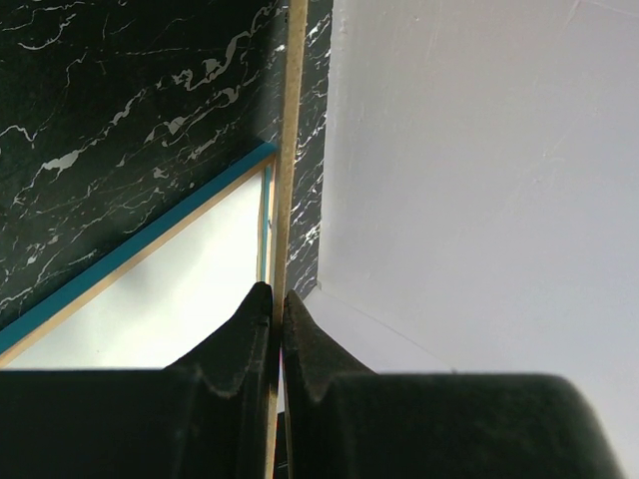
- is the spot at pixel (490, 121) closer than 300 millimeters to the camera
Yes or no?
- No
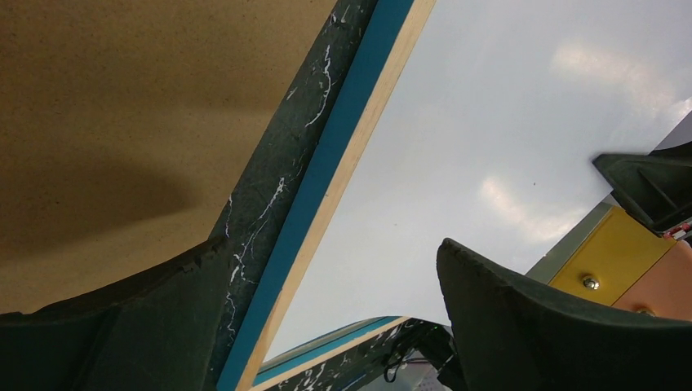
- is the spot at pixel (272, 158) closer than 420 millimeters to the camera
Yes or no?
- Yes
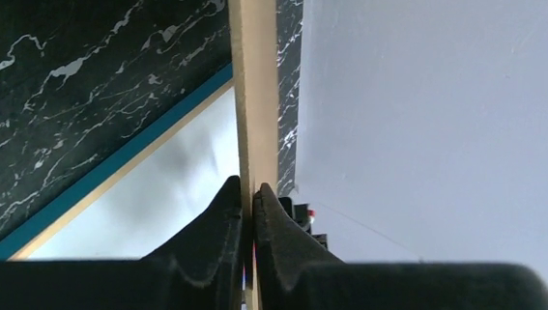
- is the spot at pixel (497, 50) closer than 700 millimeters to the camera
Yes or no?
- Yes
